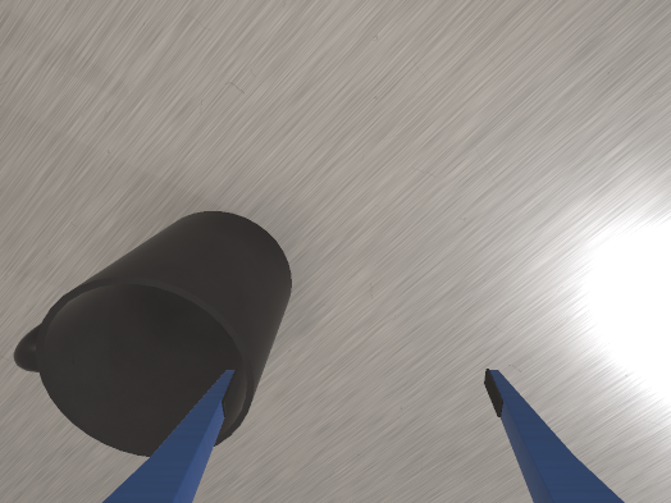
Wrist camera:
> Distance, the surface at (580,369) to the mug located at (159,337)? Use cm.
27.2 cm
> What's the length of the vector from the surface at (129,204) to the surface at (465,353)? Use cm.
23.1 cm
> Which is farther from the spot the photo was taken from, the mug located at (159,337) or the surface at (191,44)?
the mug located at (159,337)
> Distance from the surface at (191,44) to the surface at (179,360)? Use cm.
17.5 cm
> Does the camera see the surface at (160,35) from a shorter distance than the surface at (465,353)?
yes
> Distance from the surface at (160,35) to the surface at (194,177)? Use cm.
7.4 cm
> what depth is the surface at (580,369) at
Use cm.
27.1 cm
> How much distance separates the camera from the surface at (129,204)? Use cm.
25.0 cm
